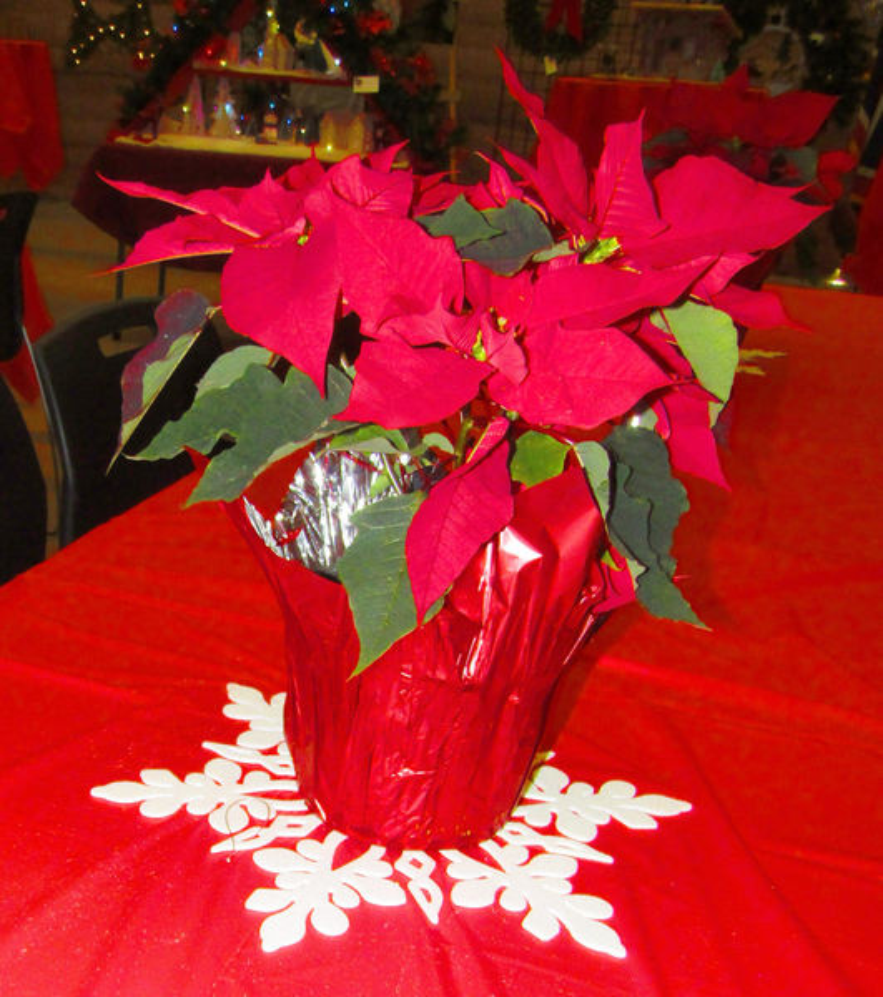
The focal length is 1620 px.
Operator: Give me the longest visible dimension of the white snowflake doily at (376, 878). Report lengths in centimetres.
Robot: 36.1 cm.
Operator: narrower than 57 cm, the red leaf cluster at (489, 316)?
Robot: Yes.
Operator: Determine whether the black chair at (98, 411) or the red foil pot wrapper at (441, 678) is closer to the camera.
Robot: The red foil pot wrapper.
